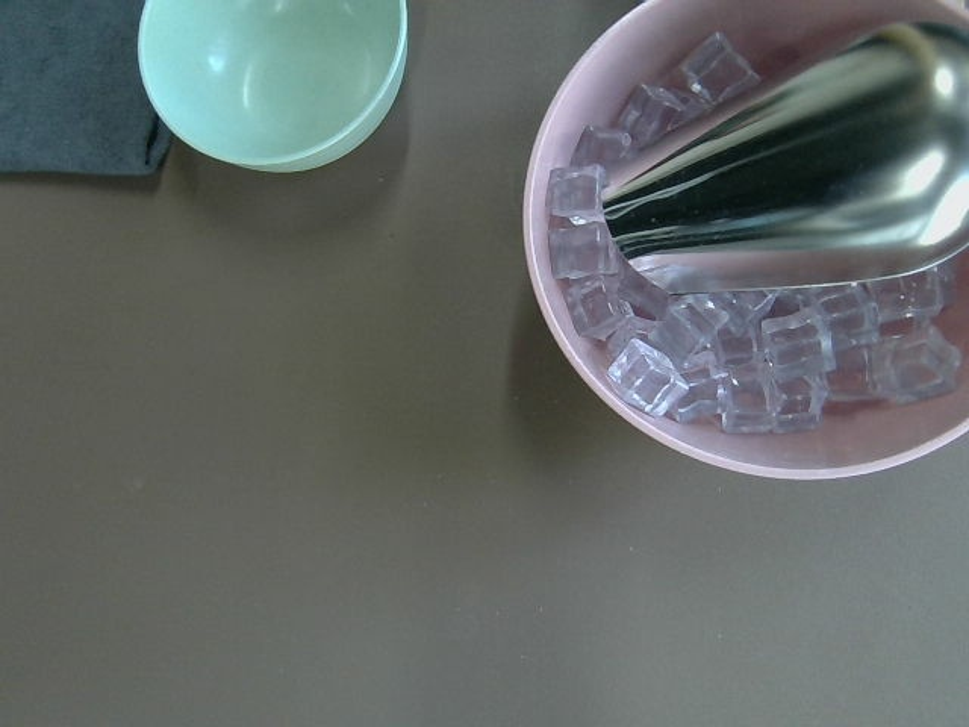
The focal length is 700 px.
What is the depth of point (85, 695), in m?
0.37
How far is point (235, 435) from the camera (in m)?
0.38
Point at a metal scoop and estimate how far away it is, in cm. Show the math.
Position in the image: (833, 180)
Opposite edges: (783, 84), (798, 285)
Span in pixels = √((798 − 783)² + (285 − 84)²) = 202 px
Physical span ≈ 7.7 cm
Depth = focal length × physical span ÷ span in pixels = 700 × 7.7 ÷ 202 = 26.7 cm
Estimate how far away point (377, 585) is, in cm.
36.2
